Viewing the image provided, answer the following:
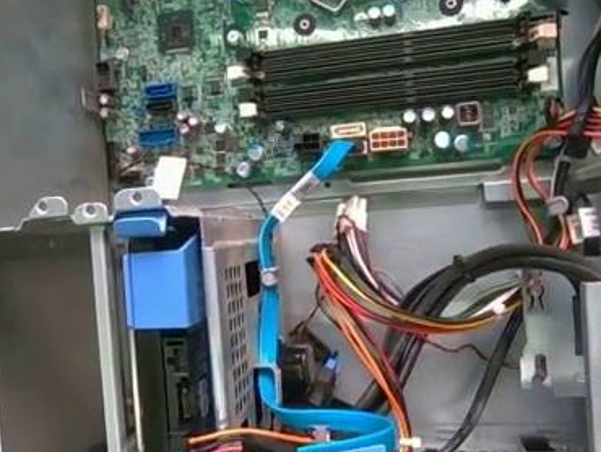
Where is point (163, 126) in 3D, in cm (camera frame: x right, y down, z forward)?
(-7.9, -5.7, 36.4)

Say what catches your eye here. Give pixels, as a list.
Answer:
- blue data cable [268, 335]

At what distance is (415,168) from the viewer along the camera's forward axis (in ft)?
1.159

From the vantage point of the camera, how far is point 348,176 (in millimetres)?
358

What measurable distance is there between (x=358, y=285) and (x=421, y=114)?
0.103 meters

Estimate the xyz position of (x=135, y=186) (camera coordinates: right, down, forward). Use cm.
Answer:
(-9.6, -2.3, 36.6)

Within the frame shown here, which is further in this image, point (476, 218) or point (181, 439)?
point (476, 218)

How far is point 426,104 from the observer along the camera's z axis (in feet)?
1.122

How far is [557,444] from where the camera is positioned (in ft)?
1.135

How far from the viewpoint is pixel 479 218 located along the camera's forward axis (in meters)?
0.352

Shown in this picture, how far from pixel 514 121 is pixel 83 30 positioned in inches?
9.48

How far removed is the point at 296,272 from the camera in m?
0.366

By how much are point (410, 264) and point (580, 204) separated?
95mm

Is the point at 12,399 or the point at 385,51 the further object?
the point at 385,51

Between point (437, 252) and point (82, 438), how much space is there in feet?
0.691

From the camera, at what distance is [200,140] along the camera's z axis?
362 mm

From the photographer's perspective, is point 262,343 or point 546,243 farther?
point 546,243

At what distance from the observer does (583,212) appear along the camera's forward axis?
0.292 m
